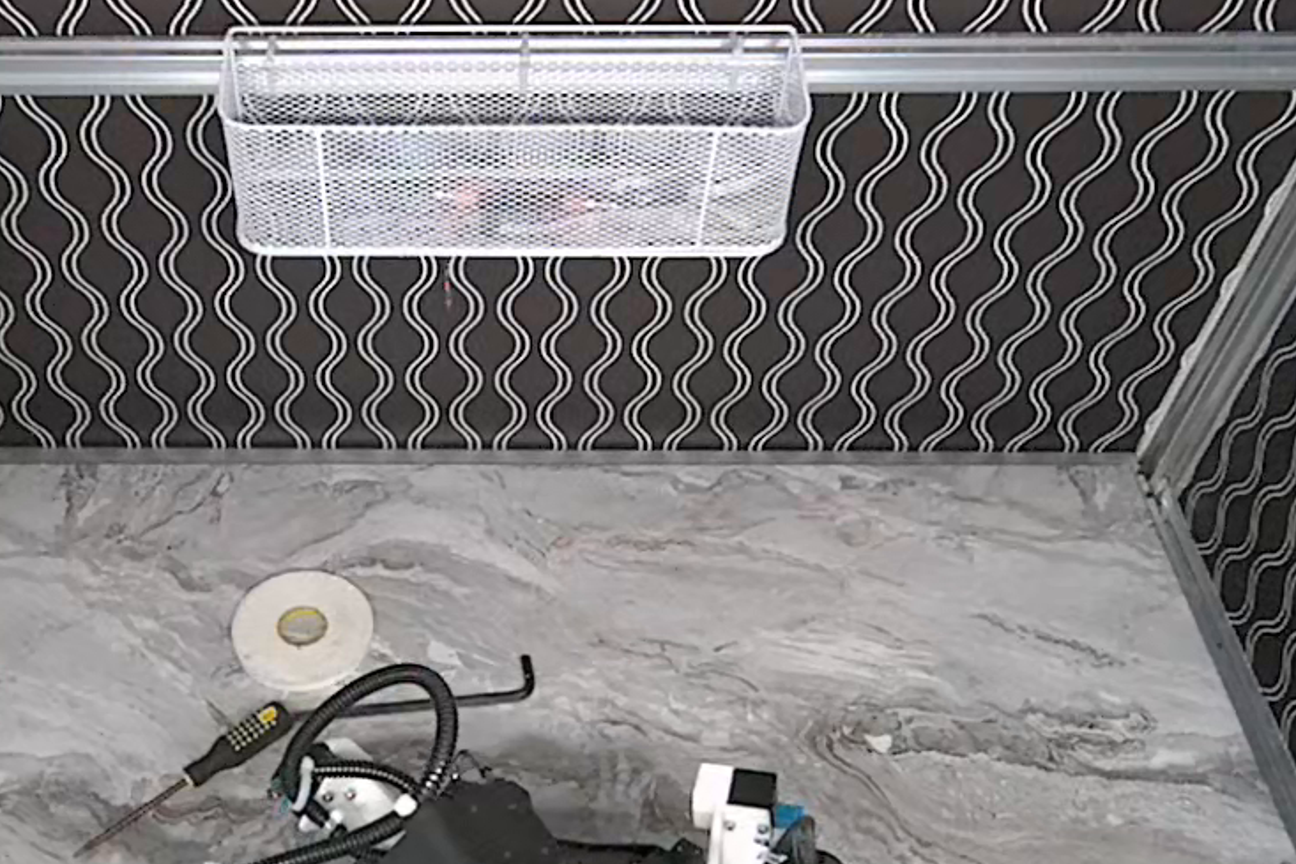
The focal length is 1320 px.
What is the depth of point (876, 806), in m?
1.003
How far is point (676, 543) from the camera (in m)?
1.167
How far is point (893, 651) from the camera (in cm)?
109.6
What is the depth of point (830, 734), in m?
1.043
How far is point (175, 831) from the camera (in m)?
0.986
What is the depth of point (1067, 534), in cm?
117.6
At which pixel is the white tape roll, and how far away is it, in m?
(294, 631), 1.092 m
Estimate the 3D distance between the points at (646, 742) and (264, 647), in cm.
31.9
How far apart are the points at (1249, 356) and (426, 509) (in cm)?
72.1
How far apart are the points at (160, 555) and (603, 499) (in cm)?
39.9
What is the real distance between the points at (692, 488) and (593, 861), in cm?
53.0
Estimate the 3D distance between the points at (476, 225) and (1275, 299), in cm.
68.2
